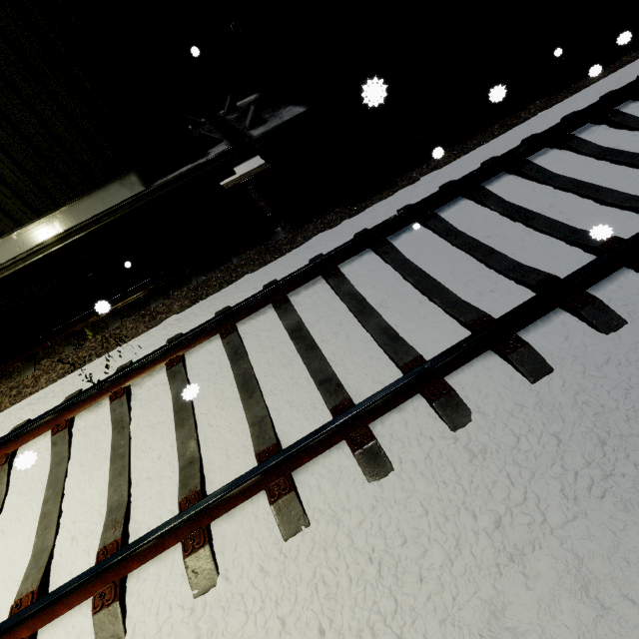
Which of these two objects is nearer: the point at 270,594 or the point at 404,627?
the point at 404,627

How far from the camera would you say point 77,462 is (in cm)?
355

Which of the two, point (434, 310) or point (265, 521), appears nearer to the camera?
point (265, 521)

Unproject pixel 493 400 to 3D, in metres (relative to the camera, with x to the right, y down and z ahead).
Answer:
(1.41, 0.66, 2.59)

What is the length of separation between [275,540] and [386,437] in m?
1.16

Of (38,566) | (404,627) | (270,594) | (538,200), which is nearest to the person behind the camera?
(404,627)

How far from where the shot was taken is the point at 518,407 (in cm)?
251

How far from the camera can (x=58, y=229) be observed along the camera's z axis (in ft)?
14.2

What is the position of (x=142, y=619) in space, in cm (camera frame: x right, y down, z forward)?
(-131, 222, 236)

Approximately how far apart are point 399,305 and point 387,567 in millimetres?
2383

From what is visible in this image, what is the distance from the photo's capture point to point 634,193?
3.58m

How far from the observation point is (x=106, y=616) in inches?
93.8

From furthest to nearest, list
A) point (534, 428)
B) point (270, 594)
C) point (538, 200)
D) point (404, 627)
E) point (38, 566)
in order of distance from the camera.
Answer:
point (538, 200)
point (38, 566)
point (534, 428)
point (270, 594)
point (404, 627)

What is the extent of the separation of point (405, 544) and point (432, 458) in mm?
612

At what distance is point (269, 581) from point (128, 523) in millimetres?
1486

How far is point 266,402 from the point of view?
329 centimetres

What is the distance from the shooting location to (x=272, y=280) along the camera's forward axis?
471 centimetres

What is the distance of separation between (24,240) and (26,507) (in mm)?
3291

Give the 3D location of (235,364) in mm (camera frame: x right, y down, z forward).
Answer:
(-984, 530, 3727)

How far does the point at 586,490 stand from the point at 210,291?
16.3 ft

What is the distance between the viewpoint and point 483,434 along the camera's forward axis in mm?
2463

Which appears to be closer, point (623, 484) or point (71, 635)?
point (623, 484)

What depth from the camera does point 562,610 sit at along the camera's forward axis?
184cm
